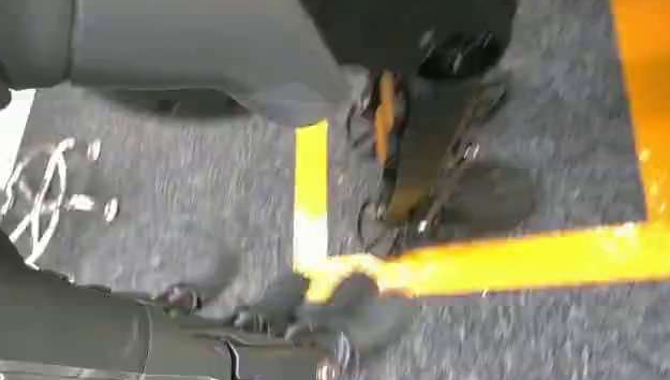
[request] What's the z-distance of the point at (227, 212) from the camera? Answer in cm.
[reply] around 79.4 cm
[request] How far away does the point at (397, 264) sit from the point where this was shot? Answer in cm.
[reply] around 63.8 cm
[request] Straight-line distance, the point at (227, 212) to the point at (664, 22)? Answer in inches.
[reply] around 25.7 in
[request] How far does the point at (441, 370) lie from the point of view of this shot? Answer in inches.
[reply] around 22.4 in
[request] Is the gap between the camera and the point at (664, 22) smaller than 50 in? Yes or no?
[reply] yes
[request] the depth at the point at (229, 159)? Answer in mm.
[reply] around 837 mm
